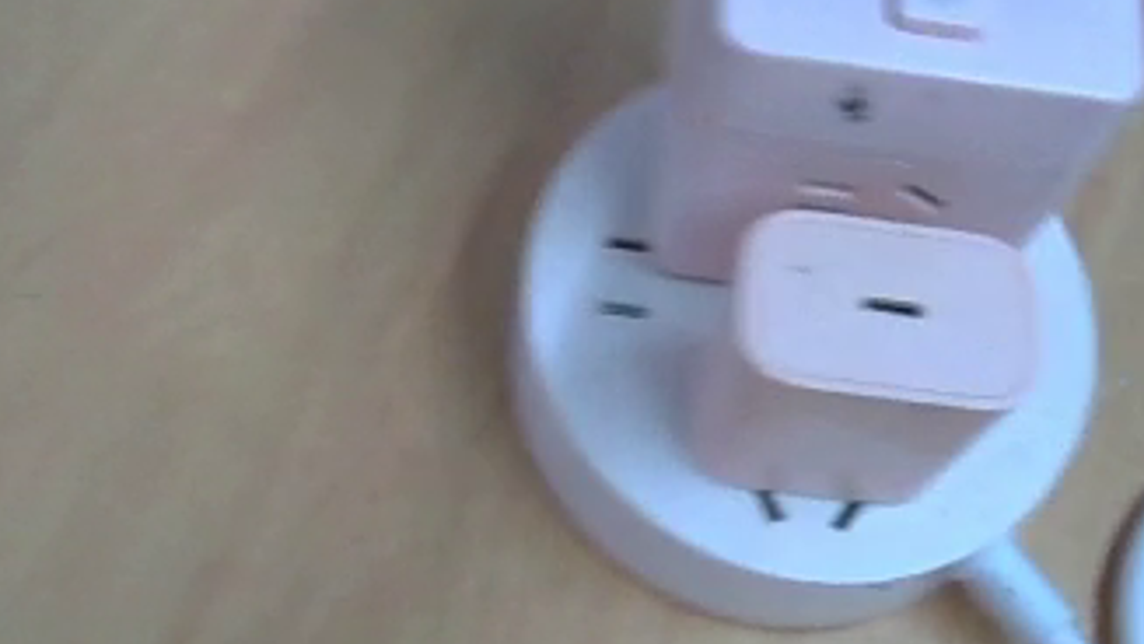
the pink socket cube @ (883, 64) depth estimate: 18 centimeters.
the small pink plug @ (883, 337) depth (from camera): 19 centimeters.
the small pink plug @ (883, 337) - width: 4 centimeters.
